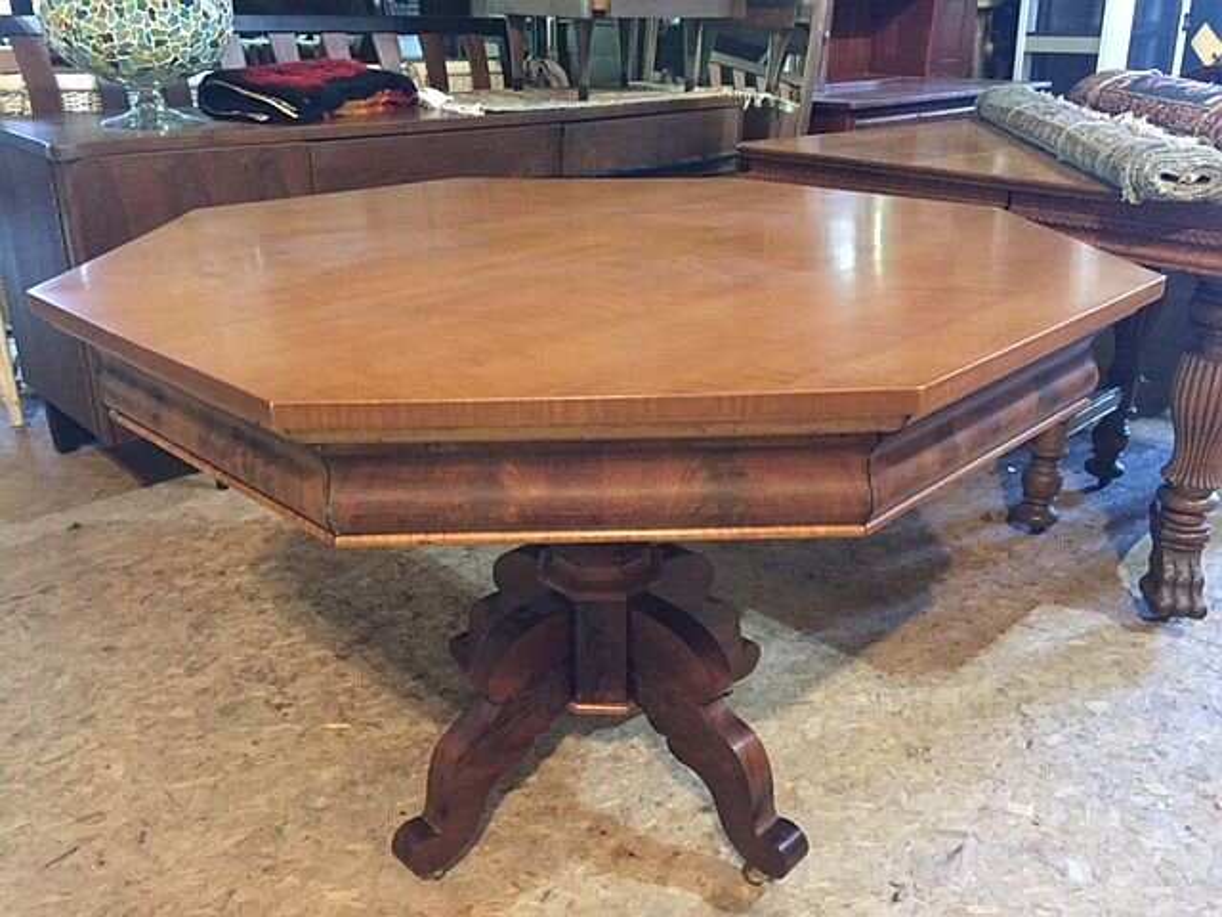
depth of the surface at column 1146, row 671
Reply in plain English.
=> It's about 2.52 m away.
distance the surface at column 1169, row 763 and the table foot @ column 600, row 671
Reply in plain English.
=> Best guess: 0.77 m.
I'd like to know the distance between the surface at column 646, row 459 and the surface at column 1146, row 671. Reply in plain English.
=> The distance is about 1.13 m.
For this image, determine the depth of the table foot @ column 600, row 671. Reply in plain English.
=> Looks like 2.16 m.
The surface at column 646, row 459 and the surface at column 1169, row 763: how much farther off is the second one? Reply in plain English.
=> Approximately 0.57 m.
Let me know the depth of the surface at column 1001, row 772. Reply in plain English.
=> Around 2.27 m.
